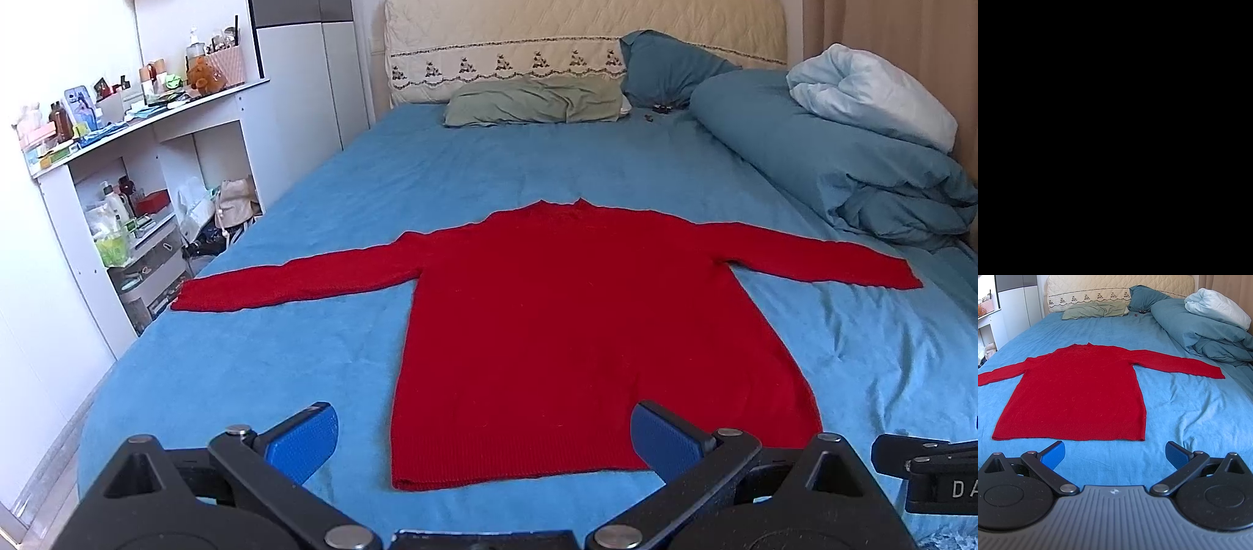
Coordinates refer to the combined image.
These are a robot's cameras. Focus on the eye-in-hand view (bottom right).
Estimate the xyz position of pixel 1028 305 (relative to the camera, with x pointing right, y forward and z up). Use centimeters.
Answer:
(-99.6, 127.5, 121.8)

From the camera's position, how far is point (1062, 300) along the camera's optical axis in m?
1.477

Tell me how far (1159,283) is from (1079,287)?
3.118 ft

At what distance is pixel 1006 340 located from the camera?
1.036 metres

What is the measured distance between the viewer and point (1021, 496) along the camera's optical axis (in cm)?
4.8

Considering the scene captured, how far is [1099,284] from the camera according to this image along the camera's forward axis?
4.551 feet

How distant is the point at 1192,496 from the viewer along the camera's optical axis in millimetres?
51

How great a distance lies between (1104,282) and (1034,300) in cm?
87.8

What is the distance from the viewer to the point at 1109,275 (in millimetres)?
1326

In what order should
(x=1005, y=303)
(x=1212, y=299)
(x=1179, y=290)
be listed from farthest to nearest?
(x=1179, y=290), (x=1005, y=303), (x=1212, y=299)

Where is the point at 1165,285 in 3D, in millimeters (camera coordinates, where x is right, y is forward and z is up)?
(597, 1351, 1507)

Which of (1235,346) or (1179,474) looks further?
(1235,346)

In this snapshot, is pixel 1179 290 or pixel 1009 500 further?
pixel 1179 290

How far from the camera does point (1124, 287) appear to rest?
1.401 metres

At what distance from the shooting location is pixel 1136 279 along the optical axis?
134.3 centimetres

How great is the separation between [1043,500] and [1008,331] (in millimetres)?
1589

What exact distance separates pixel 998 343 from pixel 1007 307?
0.402 m

